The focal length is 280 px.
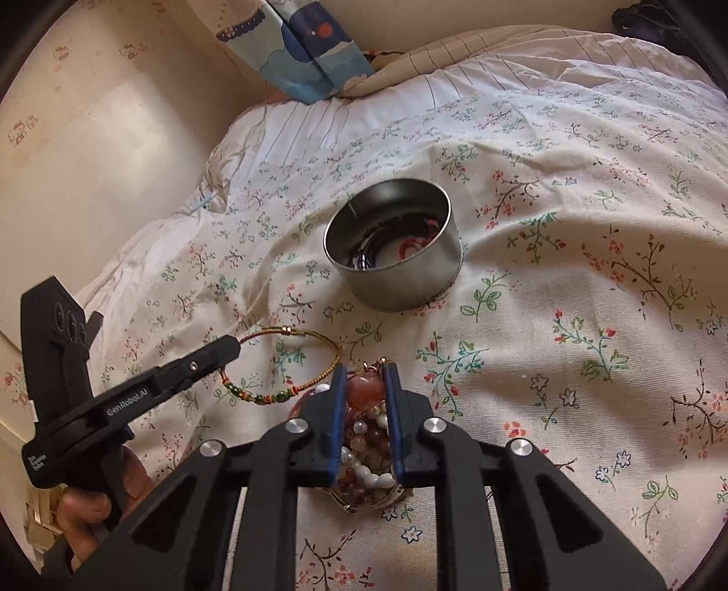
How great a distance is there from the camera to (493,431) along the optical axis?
0.390 ft

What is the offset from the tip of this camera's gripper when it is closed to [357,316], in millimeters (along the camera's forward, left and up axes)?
(87, 7, 28)

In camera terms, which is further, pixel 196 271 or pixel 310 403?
pixel 196 271

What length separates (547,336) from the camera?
127mm

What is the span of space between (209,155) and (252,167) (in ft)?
1.328

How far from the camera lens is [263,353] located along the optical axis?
0.783 ft

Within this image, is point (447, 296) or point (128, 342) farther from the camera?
point (128, 342)

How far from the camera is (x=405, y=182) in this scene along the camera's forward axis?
8.42 inches

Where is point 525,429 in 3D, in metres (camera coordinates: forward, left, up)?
(0.111, -0.078, -0.060)

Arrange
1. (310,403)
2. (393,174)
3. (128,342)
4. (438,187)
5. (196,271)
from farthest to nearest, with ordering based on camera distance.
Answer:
(196,271) > (128,342) > (393,174) > (438,187) > (310,403)

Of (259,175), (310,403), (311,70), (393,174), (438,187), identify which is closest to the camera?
(310,403)

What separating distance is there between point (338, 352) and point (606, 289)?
0.182 m

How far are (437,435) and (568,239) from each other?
5.81 inches

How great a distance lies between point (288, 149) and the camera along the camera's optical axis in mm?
612

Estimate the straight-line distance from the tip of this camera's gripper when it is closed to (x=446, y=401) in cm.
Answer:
4.9

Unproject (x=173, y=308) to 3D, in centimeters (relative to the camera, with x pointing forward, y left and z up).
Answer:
(36.9, 30.6, -0.4)

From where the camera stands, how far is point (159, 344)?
30.2cm

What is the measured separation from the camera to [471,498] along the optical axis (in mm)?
46

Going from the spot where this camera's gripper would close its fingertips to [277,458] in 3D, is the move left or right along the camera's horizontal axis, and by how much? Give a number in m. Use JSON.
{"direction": "left", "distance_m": 0.023}

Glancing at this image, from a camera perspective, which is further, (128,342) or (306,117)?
(306,117)

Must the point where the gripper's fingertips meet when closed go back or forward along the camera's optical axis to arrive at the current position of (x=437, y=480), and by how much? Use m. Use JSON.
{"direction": "back", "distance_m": 0.070}

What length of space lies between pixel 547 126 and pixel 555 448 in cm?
29.5

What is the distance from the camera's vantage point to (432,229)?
21.2cm

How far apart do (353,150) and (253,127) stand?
1.525 feet

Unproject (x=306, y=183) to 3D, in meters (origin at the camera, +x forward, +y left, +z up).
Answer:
(0.445, 0.102, 0.210)

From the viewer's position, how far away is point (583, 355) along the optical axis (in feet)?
0.353

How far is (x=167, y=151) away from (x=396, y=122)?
0.764 m
